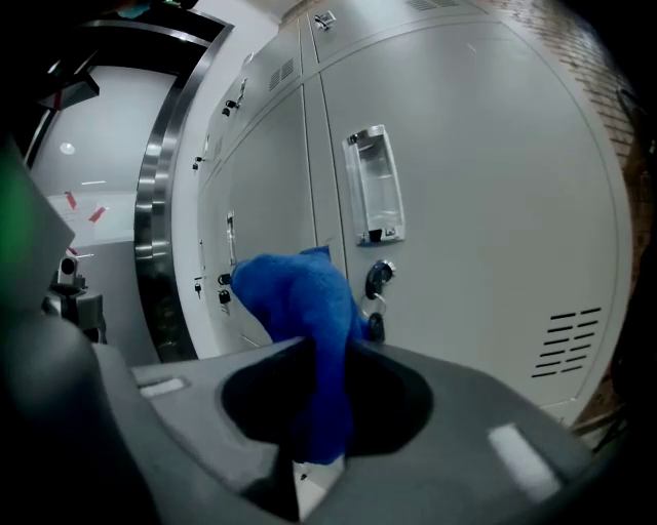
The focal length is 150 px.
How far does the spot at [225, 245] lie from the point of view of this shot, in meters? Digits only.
0.310
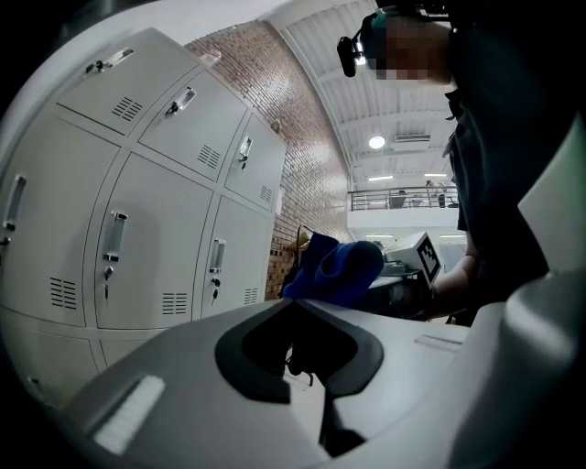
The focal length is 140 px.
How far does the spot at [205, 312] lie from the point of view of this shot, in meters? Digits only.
0.355
